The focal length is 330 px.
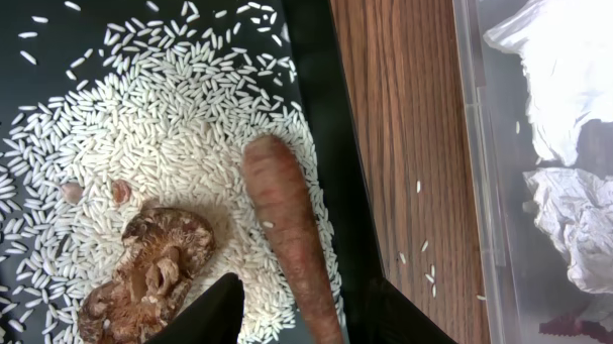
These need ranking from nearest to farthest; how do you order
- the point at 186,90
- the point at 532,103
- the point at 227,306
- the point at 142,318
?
1. the point at 227,306
2. the point at 142,318
3. the point at 186,90
4. the point at 532,103

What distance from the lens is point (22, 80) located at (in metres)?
0.141

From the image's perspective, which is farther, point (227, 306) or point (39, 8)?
point (39, 8)

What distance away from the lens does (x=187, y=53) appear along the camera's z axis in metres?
0.157

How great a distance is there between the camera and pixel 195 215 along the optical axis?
0.142 metres

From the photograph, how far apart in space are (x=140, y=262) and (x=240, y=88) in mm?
91

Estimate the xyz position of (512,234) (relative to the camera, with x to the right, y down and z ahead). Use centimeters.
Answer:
(12.0, 3.7, 19.0)

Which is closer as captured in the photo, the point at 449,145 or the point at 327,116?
the point at 327,116

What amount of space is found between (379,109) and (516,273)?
4.93 inches

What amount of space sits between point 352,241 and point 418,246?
51 millimetres

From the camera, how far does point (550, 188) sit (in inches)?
7.17

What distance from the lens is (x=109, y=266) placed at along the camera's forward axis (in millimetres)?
147

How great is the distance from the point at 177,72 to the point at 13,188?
0.087 meters

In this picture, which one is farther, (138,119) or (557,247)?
(557,247)

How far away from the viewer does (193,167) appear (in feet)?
0.512

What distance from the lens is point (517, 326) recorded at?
0.629ft

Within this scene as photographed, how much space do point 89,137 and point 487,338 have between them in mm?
241

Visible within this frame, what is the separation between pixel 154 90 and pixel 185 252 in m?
0.077

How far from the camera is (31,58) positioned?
0.467 ft

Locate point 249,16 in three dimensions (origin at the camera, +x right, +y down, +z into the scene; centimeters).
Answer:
(-2.8, -7.8, 16.4)

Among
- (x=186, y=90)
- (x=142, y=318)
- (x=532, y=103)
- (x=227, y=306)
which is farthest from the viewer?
(x=532, y=103)

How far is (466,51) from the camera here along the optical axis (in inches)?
7.45

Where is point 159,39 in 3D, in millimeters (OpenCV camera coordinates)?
(-70, -62, 154)
